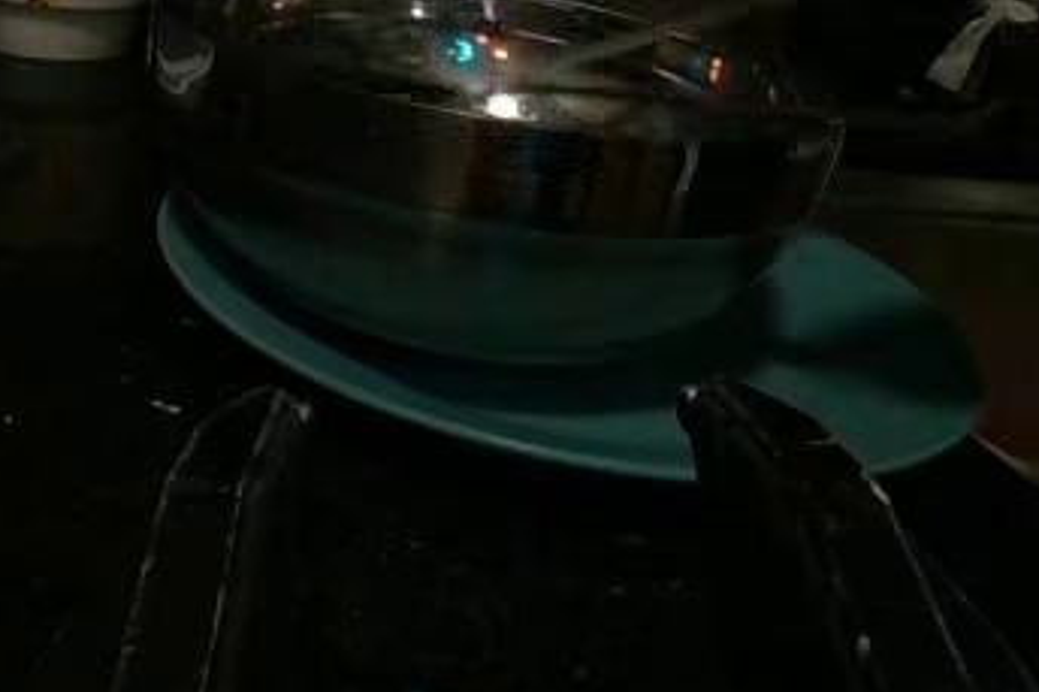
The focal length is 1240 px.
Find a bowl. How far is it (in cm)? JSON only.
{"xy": [382, 140], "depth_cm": 24.9}
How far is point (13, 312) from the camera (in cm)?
29.8
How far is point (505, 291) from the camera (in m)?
0.264
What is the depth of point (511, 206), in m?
0.251
